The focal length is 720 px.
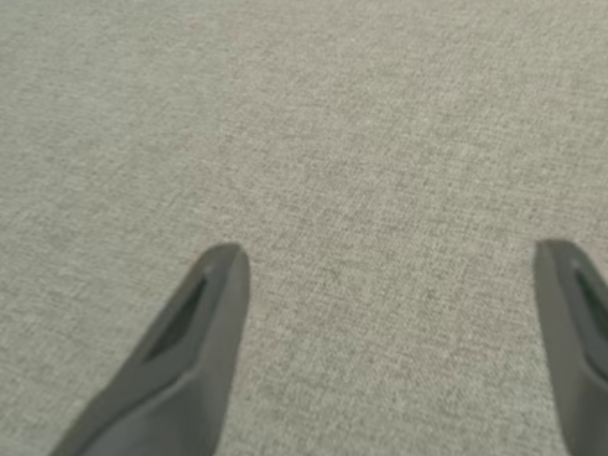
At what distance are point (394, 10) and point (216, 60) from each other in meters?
0.075

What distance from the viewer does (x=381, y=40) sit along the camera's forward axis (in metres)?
0.270

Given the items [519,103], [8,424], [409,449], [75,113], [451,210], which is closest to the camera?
[409,449]

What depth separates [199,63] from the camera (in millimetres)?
276

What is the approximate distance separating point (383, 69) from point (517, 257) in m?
0.101

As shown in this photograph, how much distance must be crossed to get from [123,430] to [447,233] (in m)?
0.124

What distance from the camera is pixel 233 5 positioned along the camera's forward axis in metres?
0.313

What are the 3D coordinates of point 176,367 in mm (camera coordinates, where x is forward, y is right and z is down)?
(88, -15, 17)

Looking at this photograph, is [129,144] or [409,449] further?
[129,144]

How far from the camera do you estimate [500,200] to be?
19.4 centimetres

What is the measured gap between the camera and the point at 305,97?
0.246 metres

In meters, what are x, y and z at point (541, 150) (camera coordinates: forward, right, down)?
(0.206, 0.069, -0.022)

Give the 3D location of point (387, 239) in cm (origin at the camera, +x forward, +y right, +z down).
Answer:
(19.0, 2.2, 0.3)

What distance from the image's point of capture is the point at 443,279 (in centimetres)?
17.7

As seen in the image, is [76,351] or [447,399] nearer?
[447,399]

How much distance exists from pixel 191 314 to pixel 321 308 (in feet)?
0.272

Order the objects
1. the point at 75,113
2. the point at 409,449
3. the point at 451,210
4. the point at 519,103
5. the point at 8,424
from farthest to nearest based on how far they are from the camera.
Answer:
the point at 75,113 → the point at 519,103 → the point at 451,210 → the point at 8,424 → the point at 409,449

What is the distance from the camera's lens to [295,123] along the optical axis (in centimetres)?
23.7

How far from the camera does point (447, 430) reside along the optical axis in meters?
0.149

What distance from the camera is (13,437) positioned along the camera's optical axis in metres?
0.170

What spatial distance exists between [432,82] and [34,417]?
0.513 ft

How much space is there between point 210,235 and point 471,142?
0.081 meters

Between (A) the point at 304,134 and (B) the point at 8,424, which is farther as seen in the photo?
(A) the point at 304,134
